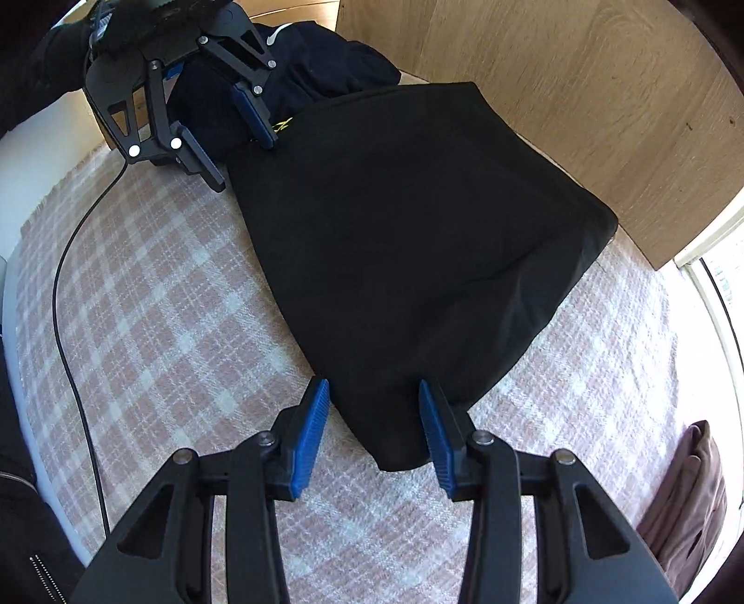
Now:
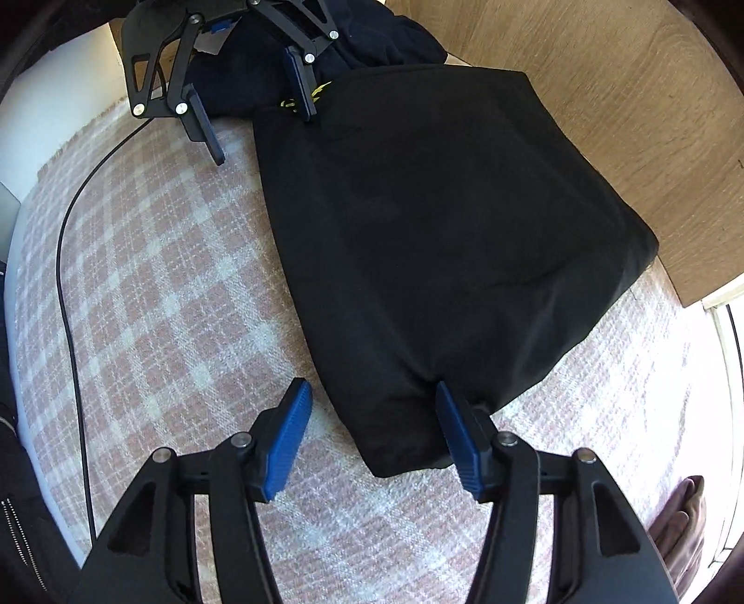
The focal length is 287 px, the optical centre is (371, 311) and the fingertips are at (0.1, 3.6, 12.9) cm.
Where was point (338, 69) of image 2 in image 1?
[303, 103]
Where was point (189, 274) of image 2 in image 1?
[199, 312]
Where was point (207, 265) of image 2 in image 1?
[214, 301]
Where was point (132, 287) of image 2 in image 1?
[143, 331]
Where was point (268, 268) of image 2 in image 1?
[271, 297]
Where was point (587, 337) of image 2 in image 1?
[557, 315]
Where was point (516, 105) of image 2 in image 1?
[468, 115]
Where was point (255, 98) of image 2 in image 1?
[228, 137]
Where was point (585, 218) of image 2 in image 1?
[546, 209]
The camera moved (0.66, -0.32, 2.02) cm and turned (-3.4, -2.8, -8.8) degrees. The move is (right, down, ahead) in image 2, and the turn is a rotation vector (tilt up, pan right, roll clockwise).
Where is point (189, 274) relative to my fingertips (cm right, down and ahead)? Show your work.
Same point in image 1: (199, 312)
Lens distortion: too large to triangulate
Depth ≈ 14.0 cm
Right of the camera ≈ -10.5 cm
Down from the camera ≈ -2.1 cm
Offset = (right, down, depth) - fingertips = (-10.5, -2.1, 14.0) - (0.1, 3.6, 12.9) = (-10.6, -5.7, 1.1) cm
Would closing now pinch that exact spot? no
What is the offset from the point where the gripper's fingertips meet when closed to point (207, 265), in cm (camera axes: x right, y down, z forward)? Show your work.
Same point in image 1: (214, 301)
Lens distortion: too large to triangulate
Depth ≈ 14.2 cm
Right of the camera ≈ -9.4 cm
Down from the camera ≈ -2.7 cm
Offset = (right, down, depth) - fingertips = (-9.4, -2.7, 14.2) - (0.1, 3.6, 12.9) = (-9.5, -6.3, 1.3) cm
Would closing now pinch that exact spot? no
